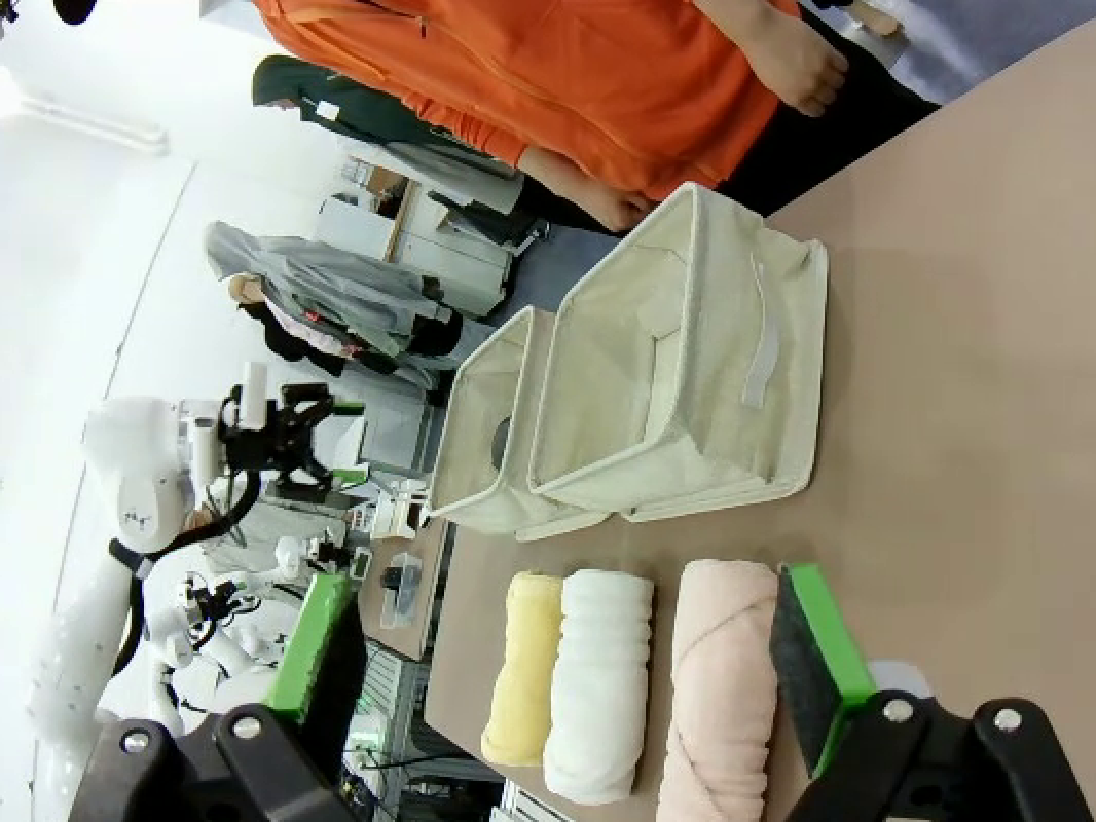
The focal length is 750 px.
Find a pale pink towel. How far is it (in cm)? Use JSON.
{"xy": [724, 677], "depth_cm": 47.4}
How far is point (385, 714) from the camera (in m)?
2.064
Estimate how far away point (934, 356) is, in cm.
46.3
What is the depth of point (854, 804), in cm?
7.7
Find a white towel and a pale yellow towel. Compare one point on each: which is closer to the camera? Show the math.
White towel: pixel (601, 677), depth ≈ 61.2 cm
Pale yellow towel: pixel (519, 726), depth ≈ 72.5 cm
Depths: 61.2 < 72.5
Answer: white towel
